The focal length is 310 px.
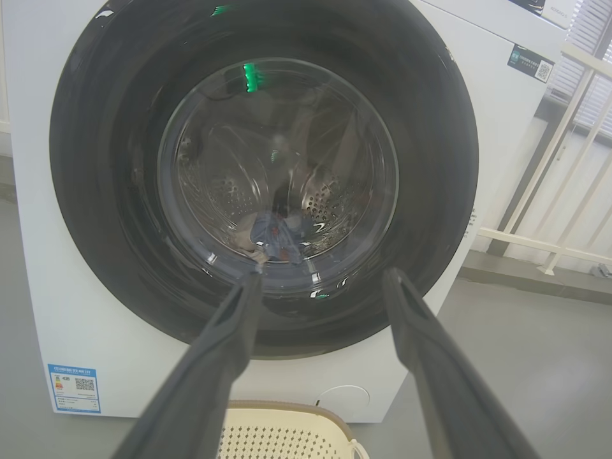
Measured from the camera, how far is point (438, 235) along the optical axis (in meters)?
0.393

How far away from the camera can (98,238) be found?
0.353 m

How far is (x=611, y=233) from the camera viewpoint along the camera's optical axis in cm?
143.8

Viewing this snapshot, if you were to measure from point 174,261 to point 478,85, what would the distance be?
0.431m

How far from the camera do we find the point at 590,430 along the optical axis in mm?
691

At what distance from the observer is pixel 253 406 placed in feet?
1.517

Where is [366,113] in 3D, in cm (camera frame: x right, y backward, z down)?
(7.0, -35.0, -13.5)

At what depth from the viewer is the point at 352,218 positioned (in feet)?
1.487

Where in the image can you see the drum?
(214,190)

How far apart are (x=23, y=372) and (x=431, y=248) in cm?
72.6

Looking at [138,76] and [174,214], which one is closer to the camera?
[138,76]

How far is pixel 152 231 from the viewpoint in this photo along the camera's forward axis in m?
0.380

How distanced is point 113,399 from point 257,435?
234mm

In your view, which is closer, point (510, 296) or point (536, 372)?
point (536, 372)

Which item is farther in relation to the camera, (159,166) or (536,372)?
(536,372)

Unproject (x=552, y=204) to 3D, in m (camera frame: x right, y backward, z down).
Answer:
(1.210, -1.396, -0.119)

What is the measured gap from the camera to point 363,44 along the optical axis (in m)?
0.299

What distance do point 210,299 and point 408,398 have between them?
0.538m
